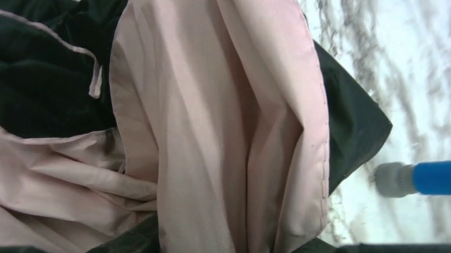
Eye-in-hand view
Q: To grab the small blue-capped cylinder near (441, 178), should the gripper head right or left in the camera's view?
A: Right
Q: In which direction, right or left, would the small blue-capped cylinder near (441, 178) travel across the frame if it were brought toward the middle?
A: Left
